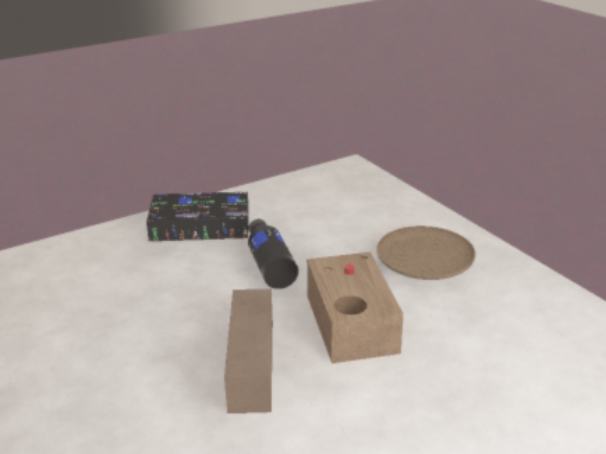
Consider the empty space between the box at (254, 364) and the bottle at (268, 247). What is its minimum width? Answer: ~7.6 cm
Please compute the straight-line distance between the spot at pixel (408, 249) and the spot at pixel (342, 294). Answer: ~25.2 cm
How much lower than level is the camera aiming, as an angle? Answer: ~29°
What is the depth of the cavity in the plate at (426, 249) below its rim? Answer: ~1.3 cm
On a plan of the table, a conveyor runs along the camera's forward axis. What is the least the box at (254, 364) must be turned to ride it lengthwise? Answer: ~1°
